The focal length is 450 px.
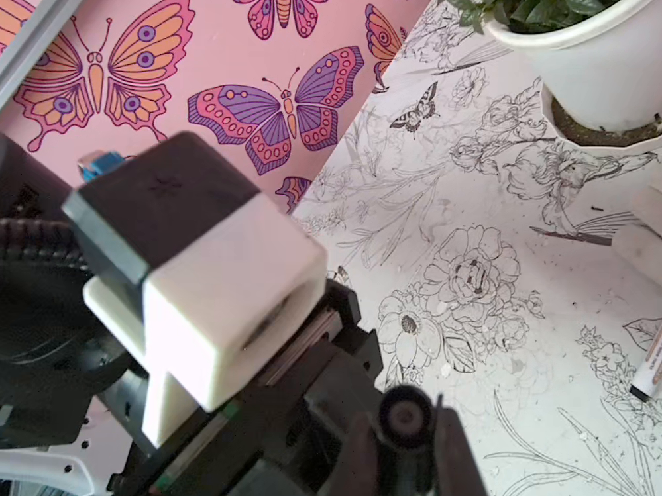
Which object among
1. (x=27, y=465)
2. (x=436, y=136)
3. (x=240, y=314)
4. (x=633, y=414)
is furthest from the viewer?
(x=436, y=136)

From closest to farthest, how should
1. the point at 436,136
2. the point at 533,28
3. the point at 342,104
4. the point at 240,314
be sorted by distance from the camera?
1. the point at 240,314
2. the point at 533,28
3. the point at 436,136
4. the point at 342,104

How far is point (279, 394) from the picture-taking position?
15.1cm

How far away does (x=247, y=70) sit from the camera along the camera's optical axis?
0.696m

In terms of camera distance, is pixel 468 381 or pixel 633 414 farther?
pixel 468 381

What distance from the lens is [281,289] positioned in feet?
0.299

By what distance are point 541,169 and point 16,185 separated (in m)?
0.410

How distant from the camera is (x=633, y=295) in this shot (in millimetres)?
317

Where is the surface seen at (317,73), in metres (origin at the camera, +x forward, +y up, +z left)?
(0.740, 0.277, 0.020)

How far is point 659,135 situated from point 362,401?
35.5cm

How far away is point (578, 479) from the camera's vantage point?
310mm

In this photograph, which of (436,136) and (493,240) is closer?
(493,240)

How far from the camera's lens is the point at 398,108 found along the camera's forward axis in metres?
0.637

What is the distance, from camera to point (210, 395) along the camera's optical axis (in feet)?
0.317

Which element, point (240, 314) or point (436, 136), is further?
point (436, 136)

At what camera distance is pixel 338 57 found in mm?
741

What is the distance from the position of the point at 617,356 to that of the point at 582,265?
73mm

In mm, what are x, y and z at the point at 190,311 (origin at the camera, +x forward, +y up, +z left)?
(86, -10, 24)

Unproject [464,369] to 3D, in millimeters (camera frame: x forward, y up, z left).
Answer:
(406, -101, -123)

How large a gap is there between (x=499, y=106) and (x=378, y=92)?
0.254m

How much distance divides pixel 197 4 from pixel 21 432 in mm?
581

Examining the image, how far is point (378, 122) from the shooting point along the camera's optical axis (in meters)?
0.662

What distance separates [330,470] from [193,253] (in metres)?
0.104
